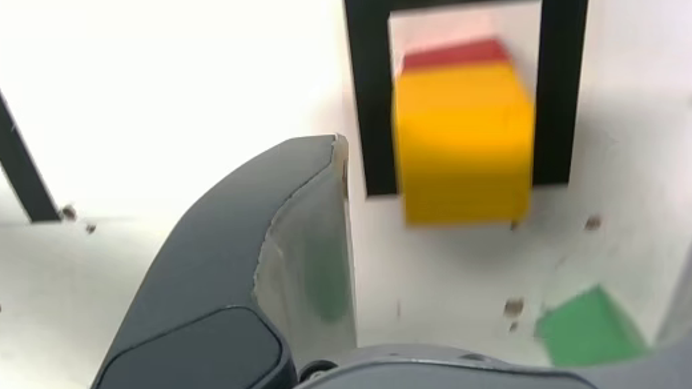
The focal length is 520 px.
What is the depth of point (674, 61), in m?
0.215
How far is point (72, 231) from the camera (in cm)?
29.0
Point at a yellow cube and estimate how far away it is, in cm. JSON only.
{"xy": [462, 117], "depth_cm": 15.6}
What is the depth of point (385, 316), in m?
0.301
